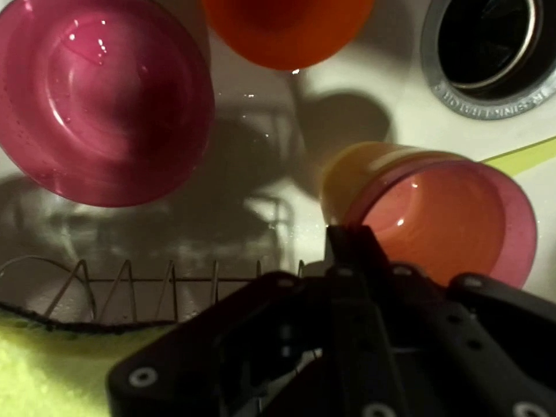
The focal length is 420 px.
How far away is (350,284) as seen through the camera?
0.120 meters

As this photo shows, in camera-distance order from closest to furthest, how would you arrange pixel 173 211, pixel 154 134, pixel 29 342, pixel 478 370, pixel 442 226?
1. pixel 478 370
2. pixel 29 342
3. pixel 442 226
4. pixel 154 134
5. pixel 173 211

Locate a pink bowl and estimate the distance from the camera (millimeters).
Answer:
[92,116], 267 millimeters

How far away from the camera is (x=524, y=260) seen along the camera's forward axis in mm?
180

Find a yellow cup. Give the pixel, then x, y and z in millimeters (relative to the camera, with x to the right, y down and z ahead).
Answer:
(353, 174), at (34, -15, 193)

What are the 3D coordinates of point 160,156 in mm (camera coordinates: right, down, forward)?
(-78, -34, 279)

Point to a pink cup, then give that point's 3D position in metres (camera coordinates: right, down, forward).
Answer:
[515, 243], at (0.100, 0.015, 0.181)

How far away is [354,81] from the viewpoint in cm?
28.1

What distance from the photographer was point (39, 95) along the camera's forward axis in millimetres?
254

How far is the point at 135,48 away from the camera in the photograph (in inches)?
10.01

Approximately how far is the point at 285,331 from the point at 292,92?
0.194 metres

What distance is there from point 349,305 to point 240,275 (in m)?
0.219

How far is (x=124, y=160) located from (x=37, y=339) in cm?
15.3

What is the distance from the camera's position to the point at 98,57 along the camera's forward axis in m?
0.254

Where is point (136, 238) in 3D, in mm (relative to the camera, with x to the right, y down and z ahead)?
(-100, 22, 300)

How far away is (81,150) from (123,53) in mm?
68

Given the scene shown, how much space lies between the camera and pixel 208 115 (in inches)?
10.19

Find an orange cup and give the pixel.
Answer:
(289, 35)

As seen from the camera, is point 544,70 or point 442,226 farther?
point 544,70

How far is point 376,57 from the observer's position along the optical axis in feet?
0.907

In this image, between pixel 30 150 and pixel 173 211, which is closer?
pixel 30 150
